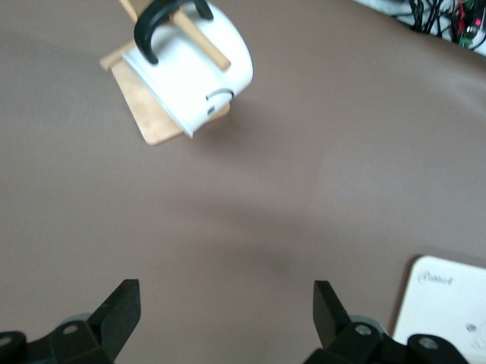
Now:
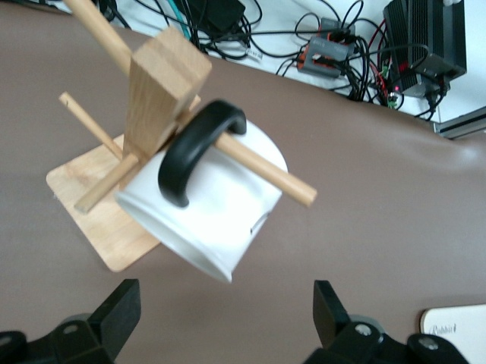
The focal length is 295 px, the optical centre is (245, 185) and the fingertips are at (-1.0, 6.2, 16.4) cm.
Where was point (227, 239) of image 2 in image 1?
[186, 99]
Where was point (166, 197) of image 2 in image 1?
[141, 53]
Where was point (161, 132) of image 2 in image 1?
[143, 1]
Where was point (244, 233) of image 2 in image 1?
[201, 99]
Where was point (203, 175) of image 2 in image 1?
[172, 45]
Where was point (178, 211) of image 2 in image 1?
[150, 67]
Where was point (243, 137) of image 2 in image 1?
[208, 23]
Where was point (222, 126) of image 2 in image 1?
[175, 4]
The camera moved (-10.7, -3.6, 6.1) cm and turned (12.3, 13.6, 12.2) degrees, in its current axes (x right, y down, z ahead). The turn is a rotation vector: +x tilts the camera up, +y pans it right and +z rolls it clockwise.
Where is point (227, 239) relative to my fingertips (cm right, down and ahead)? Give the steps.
Match in image 1: (186, 99)
Lens distortion: small
Corrected for the turn = (186, 99) rotated by (-12.3, -13.6, -12.2) degrees = (100, 183)
Disparity in x = 100 - 227 = -127 px
Pixels from centre = 100 - 245 = -145 px
Depth = (focal length * move right - pixels from centre * move ahead) / disparity = (295 * (-10.7) - (-145) * 6.1) / (-127) = (-3156.5 - (-884.5)) / (-127) = -2272 / (-127) = 17.9 cm
Right of the camera = (x - centre x) * depth / focal length = (227 - 245) * 17.9 / 295 = -1.1 cm
Down from the camera = (y - centre y) * depth / focal length = (239 - 185) * 17.9 / 295 = 3.3 cm
From the fingertips = (right, down, depth) - fingertips = (-1.1, 3.3, 17.9) - (-1.0, 6.2, 16.4) = (-0.1, -2.9, 1.5) cm
Would the fingertips close on that exact spot? no
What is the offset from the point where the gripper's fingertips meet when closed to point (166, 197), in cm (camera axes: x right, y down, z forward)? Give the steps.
Match in image 1: (141, 53)
Lens distortion: small
Corrected for the turn = (141, 53) rotated by (-12.3, -13.6, -12.2) degrees = (42, 145)
Disparity in x = 42 - 166 = -124 px
Pixels from centre = 42 - 245 = -203 px
Depth = (focal length * move right - pixels from centre * move ahead) / disparity = (295 * (-10.7) - (-203) * 6.1) / (-124) = (-3156.5 - (-1238.3)) / (-124) = -1918.2 / (-124) = 15.5 cm
Right of the camera = (x - centre x) * depth / focal length = (166 - 245) * 15.5 / 295 = -4.2 cm
Down from the camera = (y - centre y) * depth / focal length = (197 - 185) * 15.5 / 295 = 0.6 cm
From the fingertips = (right, down, depth) - fingertips = (-4.2, 0.6, 15.5) - (-1.0, 6.2, 16.4) = (-3.2, -5.6, -0.9) cm
Would the fingertips close on that exact spot? no
